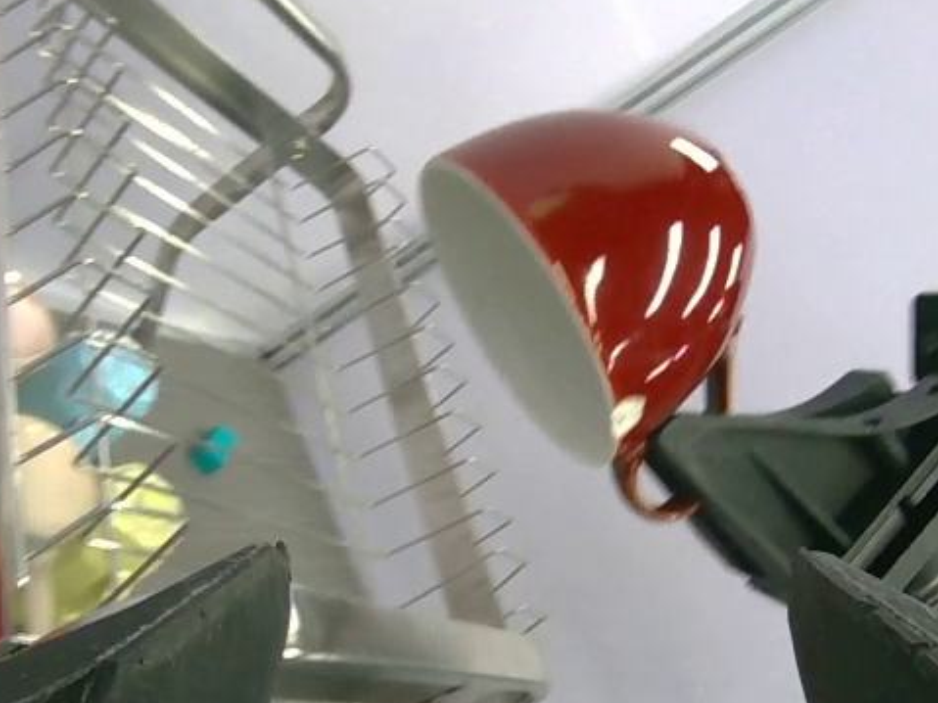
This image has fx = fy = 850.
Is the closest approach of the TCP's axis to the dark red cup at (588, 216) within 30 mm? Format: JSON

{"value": true}

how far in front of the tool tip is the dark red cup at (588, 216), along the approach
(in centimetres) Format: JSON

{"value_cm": 11.8}

